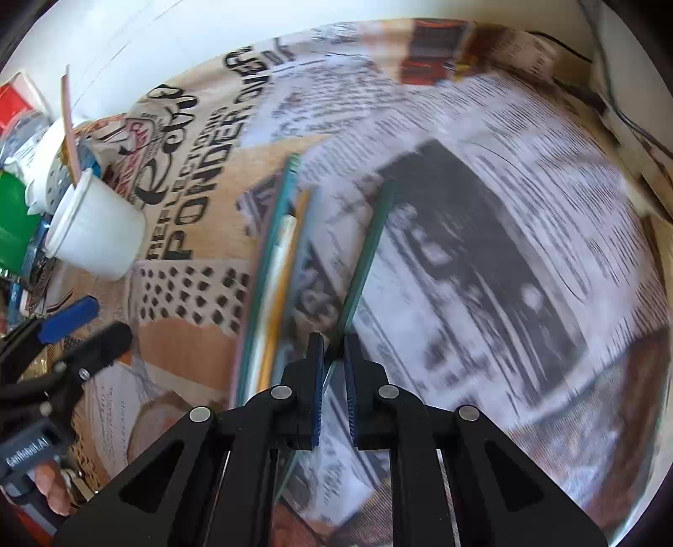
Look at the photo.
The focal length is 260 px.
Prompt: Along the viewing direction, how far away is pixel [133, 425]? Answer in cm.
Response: ~14.6 centimeters

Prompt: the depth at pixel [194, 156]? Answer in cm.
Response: ~23.0 centimeters

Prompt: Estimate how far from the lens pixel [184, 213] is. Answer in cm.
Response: ~19.9 centimeters

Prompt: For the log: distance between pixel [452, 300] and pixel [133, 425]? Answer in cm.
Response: ~25.5 centimeters

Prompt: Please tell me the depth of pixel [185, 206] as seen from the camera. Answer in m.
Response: ~0.202 meters

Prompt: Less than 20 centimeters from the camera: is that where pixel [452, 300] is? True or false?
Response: True

